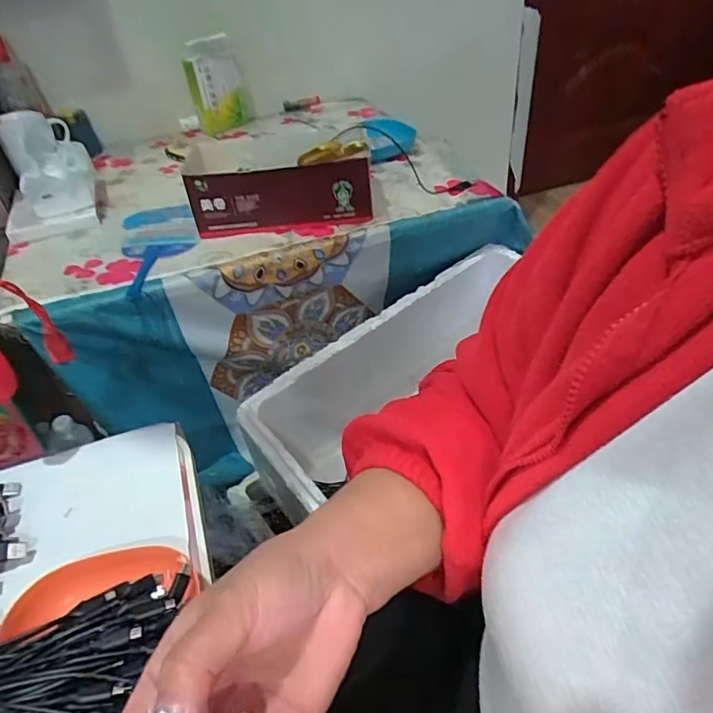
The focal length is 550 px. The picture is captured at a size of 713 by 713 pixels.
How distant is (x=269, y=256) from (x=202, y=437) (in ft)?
1.117

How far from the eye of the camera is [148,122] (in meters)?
1.036

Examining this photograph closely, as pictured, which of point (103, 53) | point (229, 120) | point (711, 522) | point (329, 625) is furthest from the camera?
point (229, 120)

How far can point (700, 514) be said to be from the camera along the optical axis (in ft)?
0.635

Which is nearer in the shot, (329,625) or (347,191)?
(329,625)

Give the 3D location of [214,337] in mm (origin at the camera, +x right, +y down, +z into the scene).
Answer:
(-204, -27, 785)

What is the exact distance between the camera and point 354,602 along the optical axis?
269mm

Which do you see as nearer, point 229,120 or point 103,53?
point 103,53

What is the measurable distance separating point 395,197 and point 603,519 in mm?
672

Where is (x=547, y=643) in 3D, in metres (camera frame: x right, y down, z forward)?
(0.083, 0.125, 0.239)

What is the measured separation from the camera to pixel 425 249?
824 millimetres

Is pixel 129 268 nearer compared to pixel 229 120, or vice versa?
pixel 129 268

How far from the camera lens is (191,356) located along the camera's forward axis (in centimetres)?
81.0

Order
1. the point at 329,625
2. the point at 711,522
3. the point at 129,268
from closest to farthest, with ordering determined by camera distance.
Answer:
the point at 711,522 < the point at 329,625 < the point at 129,268

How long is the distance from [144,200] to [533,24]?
1179 mm

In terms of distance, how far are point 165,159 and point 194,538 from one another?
0.774 meters

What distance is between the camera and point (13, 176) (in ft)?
2.824

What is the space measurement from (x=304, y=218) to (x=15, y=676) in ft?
2.045

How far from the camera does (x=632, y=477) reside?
217mm

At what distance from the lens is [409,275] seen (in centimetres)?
85.8

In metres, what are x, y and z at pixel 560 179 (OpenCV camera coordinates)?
(0.709, -0.616, 1.908)

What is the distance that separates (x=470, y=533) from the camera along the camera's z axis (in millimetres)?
312
